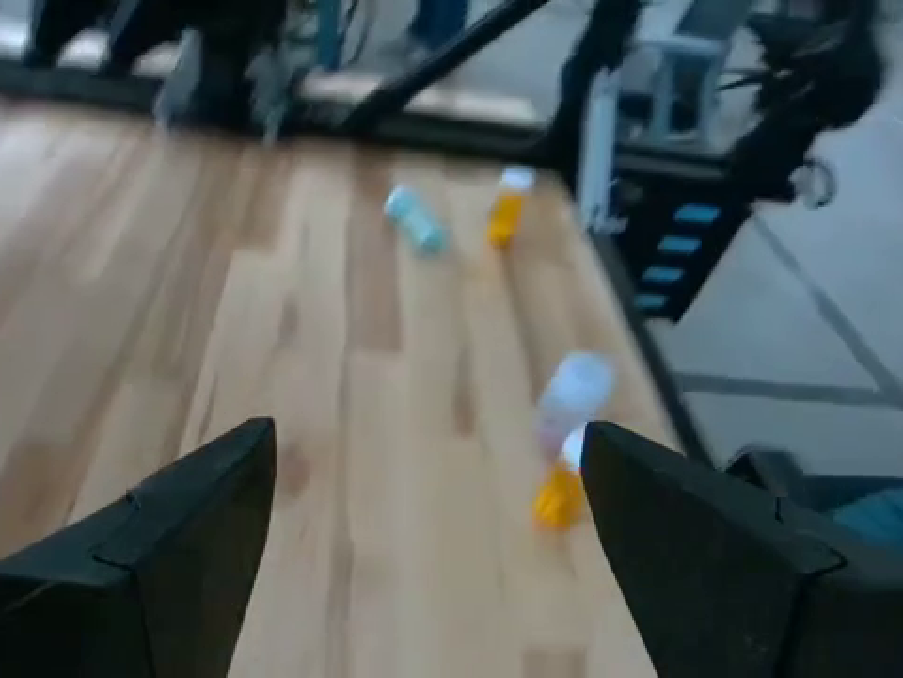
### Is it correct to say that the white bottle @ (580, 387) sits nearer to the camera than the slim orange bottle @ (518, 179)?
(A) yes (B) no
A

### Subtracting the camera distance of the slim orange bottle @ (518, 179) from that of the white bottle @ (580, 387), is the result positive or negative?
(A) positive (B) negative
B

